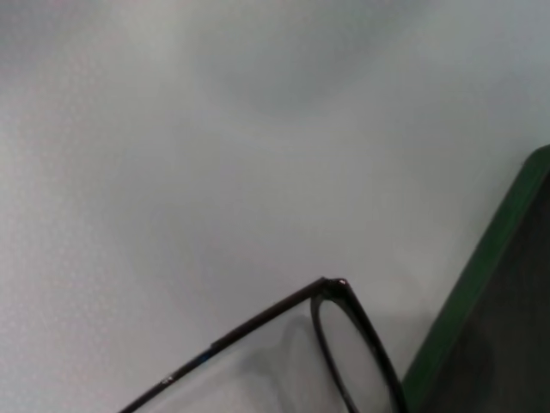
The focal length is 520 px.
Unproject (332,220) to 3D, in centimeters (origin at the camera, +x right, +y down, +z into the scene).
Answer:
(2.1, 0.5, 21.6)

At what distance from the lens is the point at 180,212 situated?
19.8cm

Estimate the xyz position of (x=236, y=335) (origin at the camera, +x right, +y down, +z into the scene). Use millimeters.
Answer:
(-17, 49, 201)

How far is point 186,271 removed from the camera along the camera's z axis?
0.645 feet

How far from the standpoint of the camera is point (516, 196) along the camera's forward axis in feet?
0.780

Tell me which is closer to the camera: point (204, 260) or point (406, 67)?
point (204, 260)

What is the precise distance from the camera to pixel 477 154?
0.789ft

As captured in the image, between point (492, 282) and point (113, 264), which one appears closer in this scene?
point (113, 264)

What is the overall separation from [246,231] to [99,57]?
85mm

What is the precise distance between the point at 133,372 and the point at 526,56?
0.226 meters

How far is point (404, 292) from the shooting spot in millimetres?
223

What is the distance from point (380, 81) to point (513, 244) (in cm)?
9.2

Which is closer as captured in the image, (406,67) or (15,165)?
(15,165)

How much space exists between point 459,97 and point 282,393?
0.152 m

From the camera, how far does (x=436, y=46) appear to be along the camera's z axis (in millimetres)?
240

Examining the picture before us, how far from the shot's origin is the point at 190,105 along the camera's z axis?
7.97 inches

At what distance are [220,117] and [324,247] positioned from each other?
0.067 metres

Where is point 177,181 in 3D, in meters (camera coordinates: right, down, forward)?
(-0.039, -0.010, 0.198)

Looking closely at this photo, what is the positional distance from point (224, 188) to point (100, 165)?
46 mm

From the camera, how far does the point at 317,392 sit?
0.686 ft

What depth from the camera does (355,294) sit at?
8.51 inches
